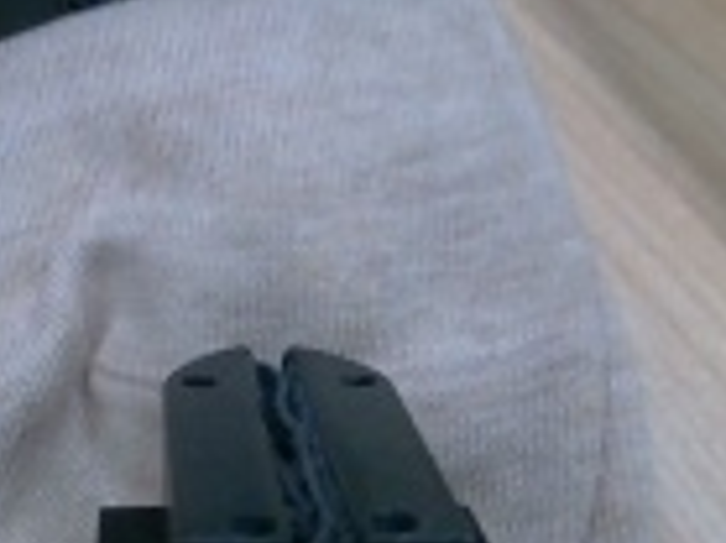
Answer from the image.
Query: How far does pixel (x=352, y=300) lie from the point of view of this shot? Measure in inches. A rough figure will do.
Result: 4in.
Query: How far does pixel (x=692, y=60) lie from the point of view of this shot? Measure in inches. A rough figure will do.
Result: 7in.
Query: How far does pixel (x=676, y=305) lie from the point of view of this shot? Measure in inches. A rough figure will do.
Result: 6in.
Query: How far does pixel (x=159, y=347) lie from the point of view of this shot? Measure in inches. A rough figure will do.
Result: 4in.
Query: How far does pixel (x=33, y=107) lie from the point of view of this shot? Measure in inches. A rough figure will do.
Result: 4in.
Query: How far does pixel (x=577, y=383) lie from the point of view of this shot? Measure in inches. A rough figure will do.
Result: 4in.
